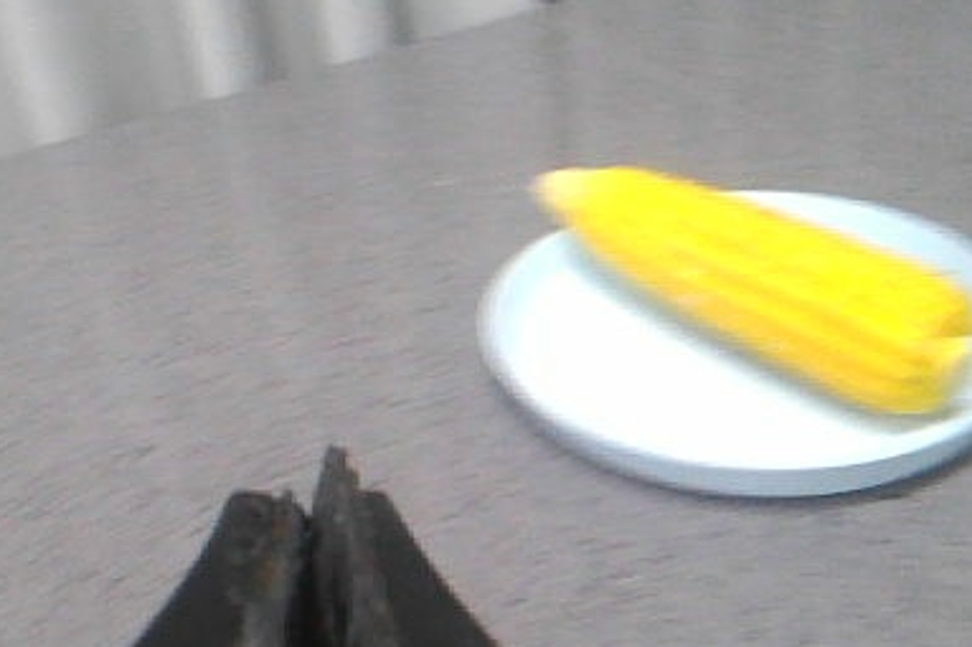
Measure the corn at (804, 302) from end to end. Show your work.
Real size ~ 17.3 cm
Opposite edges: (543, 204), (966, 363)
Size in pixels = sqrt((966 - 543)**2 + (363 - 204)**2) = 452 px
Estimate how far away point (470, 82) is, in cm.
73.9
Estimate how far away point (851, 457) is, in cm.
38.1
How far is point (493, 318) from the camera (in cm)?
47.2
